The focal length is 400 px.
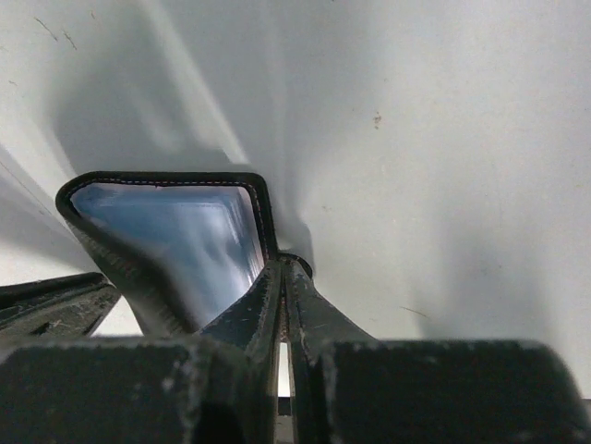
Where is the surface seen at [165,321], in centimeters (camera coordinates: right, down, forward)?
(-5.9, 4.5, 17.8)

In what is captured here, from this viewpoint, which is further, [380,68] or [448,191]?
[448,191]

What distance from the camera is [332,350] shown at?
3.5cm

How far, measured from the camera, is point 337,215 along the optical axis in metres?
0.149

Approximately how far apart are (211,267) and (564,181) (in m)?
0.129

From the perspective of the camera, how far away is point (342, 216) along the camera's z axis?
0.149 metres

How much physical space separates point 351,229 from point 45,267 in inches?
6.62

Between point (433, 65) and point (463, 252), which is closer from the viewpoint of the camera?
point (433, 65)

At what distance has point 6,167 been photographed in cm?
16.4

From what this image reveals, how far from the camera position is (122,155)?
0.149 metres

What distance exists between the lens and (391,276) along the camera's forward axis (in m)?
0.164

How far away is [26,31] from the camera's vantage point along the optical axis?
0.122 m

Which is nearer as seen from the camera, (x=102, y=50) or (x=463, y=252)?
(x=102, y=50)

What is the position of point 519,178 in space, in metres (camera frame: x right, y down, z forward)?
(0.070, -0.013, 0.126)

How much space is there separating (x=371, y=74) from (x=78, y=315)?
16.7cm

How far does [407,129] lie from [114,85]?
0.096 meters

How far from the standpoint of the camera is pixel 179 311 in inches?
7.07

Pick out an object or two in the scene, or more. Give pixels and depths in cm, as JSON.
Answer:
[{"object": "card holder", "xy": [175, 240], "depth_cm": 16.0}]
